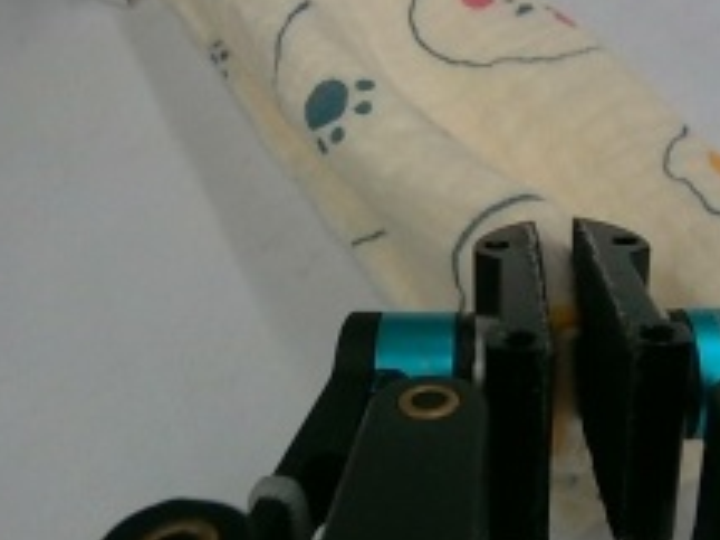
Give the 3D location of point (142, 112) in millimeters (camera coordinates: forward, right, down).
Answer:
(234, -65, -48)

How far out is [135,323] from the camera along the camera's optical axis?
0.185 m

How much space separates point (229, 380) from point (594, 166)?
0.297ft

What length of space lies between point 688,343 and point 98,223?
0.177 m

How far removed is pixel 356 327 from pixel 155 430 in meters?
0.093

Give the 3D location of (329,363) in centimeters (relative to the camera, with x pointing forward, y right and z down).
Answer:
(15.5, -0.6, 1.9)

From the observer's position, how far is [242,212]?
0.626ft

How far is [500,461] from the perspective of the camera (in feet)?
0.251

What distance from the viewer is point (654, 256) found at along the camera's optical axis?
124mm

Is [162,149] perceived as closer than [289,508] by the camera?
No

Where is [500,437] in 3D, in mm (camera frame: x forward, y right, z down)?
(76, 15, 18)

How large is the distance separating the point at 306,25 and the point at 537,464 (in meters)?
0.140

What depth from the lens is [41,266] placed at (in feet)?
0.701

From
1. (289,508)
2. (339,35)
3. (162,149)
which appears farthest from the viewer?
(162,149)

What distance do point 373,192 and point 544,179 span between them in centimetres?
3.7

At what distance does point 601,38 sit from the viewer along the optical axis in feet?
0.558

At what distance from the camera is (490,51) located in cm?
17.5

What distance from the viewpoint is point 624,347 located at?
0.247 feet

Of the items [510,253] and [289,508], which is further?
[510,253]

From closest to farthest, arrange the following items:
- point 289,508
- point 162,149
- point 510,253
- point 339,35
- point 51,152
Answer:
point 289,508 < point 510,253 < point 339,35 < point 162,149 < point 51,152

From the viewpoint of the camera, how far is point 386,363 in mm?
83

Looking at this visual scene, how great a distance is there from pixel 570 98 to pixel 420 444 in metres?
0.119

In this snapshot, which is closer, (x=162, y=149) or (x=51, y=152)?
(x=162, y=149)
